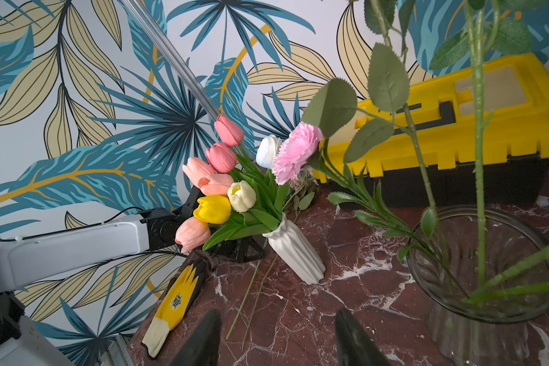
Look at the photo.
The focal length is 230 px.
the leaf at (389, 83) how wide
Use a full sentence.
The real width of the leaf at (389, 83) is roughly 3.1 centimetres.
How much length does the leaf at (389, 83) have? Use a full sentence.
The longest visible dimension of the leaf at (389, 83) is 4.8 centimetres.
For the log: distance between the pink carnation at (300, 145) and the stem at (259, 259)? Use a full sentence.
Measured in 3D, the distance from the pink carnation at (300, 145) to the stem at (259, 259) is 45.6 centimetres.
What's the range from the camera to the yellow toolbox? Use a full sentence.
The yellow toolbox sits 28.6 centimetres from the camera.
